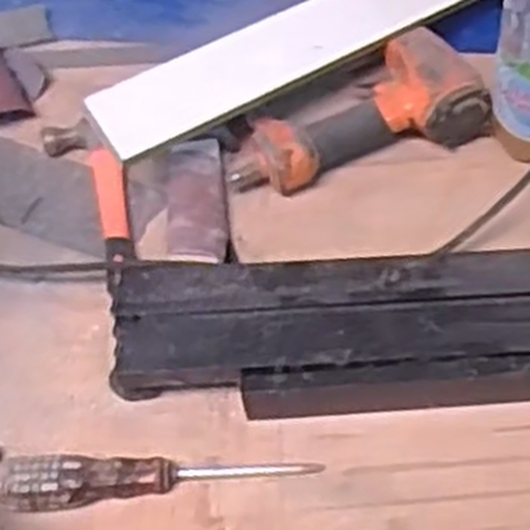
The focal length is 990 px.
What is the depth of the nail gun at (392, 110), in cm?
84.0
